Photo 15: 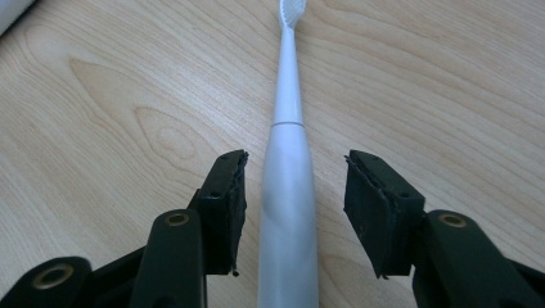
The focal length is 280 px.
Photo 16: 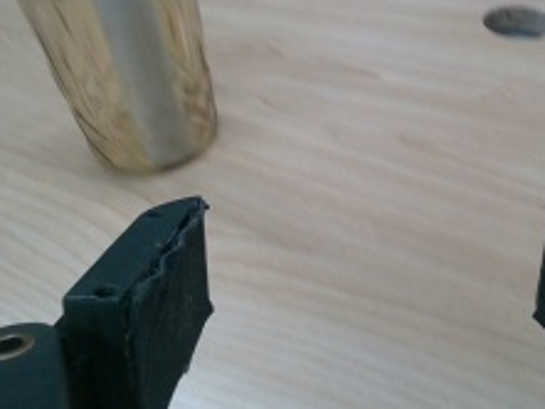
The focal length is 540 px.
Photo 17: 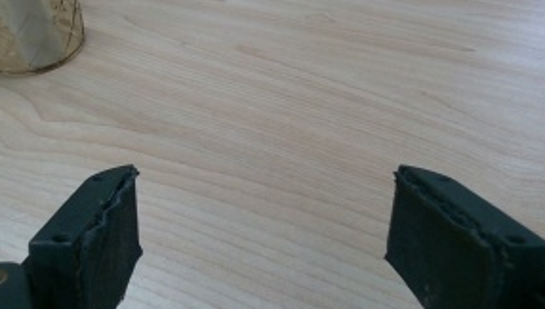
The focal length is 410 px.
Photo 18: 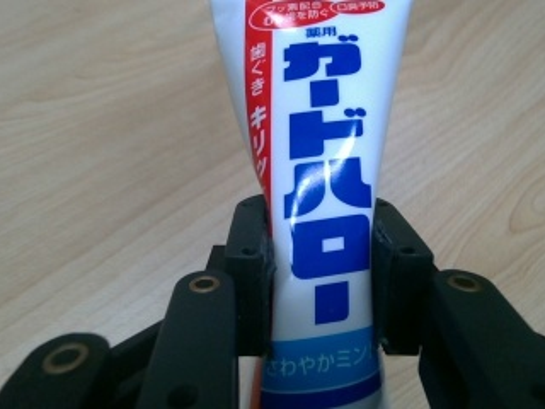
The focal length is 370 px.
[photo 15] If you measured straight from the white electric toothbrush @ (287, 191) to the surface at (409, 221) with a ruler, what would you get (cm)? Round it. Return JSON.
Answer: {"value_cm": 4}
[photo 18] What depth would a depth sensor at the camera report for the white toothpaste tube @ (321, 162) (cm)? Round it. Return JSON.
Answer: {"value_cm": 9}
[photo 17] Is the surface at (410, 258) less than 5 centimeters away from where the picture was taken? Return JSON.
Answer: {"value": false}
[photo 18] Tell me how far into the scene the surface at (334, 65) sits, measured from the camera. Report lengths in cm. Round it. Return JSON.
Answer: {"value_cm": 9}
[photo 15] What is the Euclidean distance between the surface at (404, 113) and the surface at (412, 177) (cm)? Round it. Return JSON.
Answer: {"value_cm": 3}
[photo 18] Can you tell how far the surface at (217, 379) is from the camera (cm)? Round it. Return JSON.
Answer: {"value_cm": 5}
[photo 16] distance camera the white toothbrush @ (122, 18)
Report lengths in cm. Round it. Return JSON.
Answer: {"value_cm": 23}
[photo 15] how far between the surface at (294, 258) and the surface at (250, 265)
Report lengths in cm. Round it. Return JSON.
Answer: {"value_cm": 4}
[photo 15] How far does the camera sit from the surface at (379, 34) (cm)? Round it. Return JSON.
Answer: {"value_cm": 16}
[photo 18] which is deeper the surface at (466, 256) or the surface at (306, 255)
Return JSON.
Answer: {"value": "surface at (466, 256)"}
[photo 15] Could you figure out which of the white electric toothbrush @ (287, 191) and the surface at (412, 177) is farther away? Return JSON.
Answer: {"value": "surface at (412, 177)"}
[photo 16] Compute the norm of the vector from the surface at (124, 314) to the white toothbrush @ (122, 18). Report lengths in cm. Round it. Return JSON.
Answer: {"value_cm": 19}
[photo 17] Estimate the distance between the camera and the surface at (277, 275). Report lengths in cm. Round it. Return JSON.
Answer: {"value_cm": 17}
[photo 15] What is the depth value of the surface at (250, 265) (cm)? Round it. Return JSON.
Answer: {"value_cm": 13}
